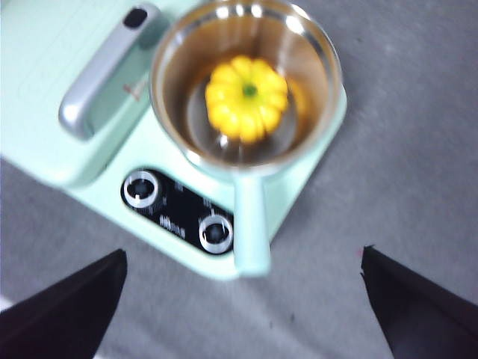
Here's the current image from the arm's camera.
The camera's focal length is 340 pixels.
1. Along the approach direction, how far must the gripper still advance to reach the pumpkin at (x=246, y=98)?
0.210 m
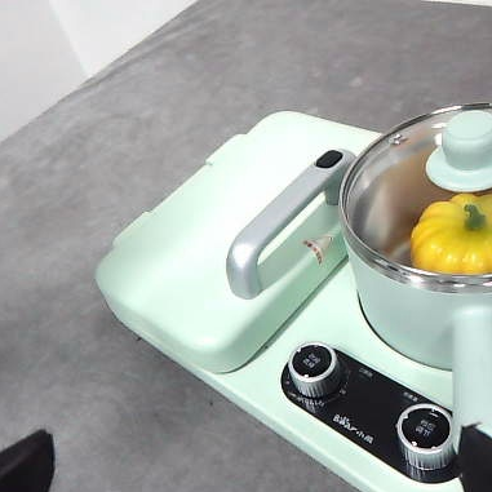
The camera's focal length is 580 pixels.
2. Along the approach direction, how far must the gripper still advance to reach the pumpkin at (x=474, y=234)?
0.265 m
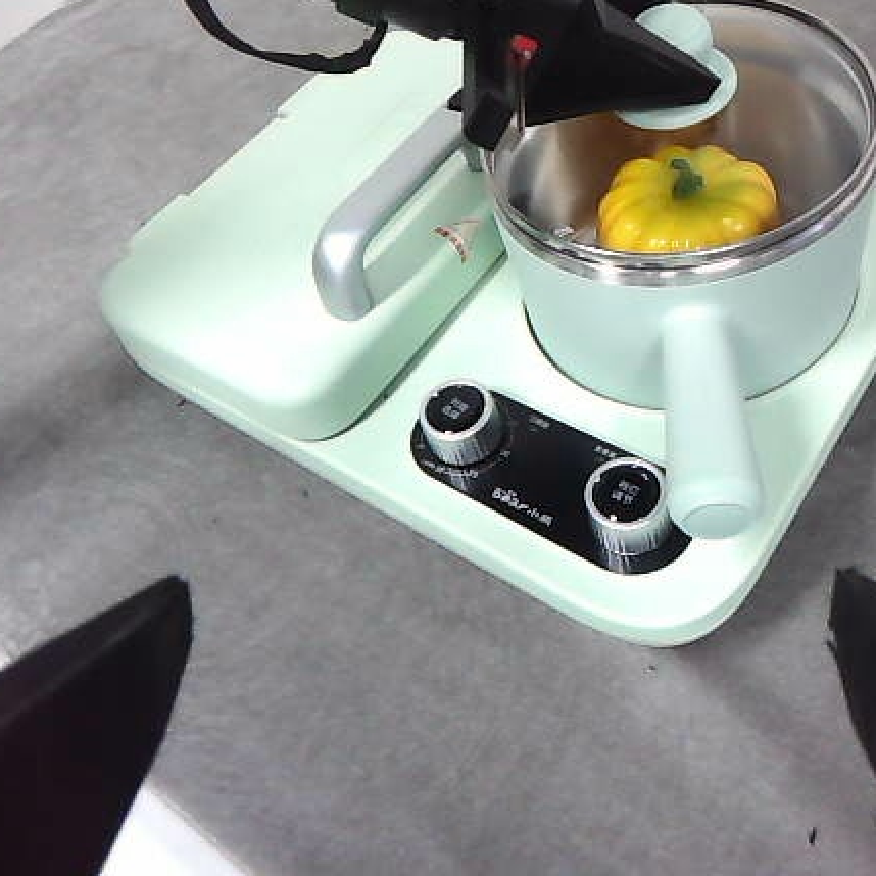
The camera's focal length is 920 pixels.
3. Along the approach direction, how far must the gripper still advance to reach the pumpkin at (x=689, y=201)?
0.295 m
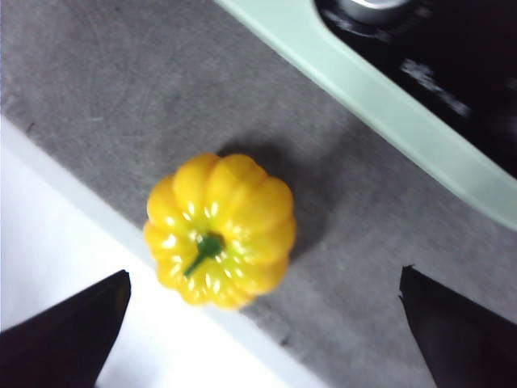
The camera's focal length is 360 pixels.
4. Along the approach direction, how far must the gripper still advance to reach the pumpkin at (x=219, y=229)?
0.055 m
